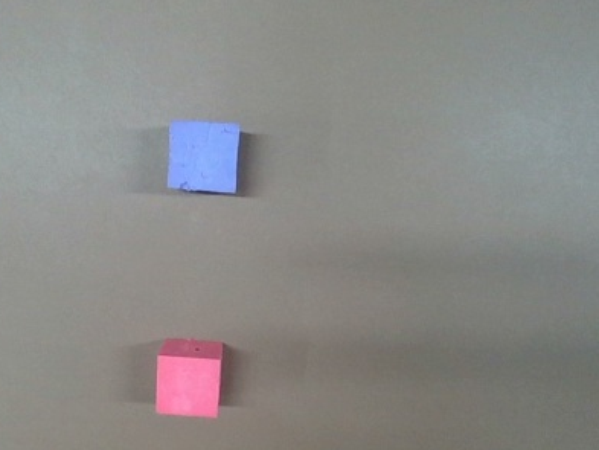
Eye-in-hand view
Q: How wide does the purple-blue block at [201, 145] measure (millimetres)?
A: approx. 59 millimeters
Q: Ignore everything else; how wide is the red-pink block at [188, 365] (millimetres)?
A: approx. 60 millimeters
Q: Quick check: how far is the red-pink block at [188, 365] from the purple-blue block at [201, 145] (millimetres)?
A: approx. 202 millimeters
